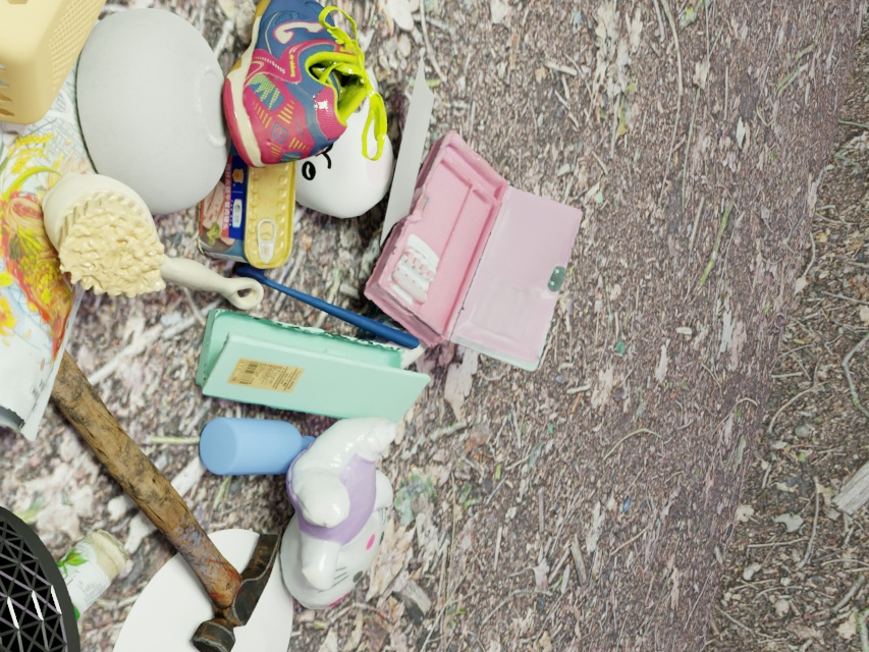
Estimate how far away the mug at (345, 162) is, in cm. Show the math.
Edge pixels: (364, 101), (363, 214)
True size: about 9.7 cm
Size in the image = sqrt((364 - 363)^2 + (214 - 101)^2) = 113 px
Focal length: about 930 px
Distance = focal length * true size / size in the image = 930 * 9.7 / 113 = 79.8 cm
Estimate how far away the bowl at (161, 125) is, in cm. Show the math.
Edge pixels: (156, 9), (156, 215)
True size: about 13.9 cm
Size in the image = 215 - 9 = 206 px
Distance = focal length * true size / size in the image = 930 * 13.9 / 206 = 62.8 cm
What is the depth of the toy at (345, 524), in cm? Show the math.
Edge pixels: (345, 419), (332, 605)
True size: about 16.8 cm
Size in the image = sqrt((345 - 332)^2 + (605 - 419)^2) = 186 px
Distance = focal length * true size / size in the image = 930 * 16.8 / 186 = 84.0 cm
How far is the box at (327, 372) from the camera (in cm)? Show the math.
Edge pixels: (201, 349), (422, 393)
True size: about 18.6 cm
Size in the image = sqrt((422 - 201)^2 + (393 - 349)^2) = 225 px
Distance = focal length * true size / size in the image = 930 * 18.6 / 225 = 76.9 cm
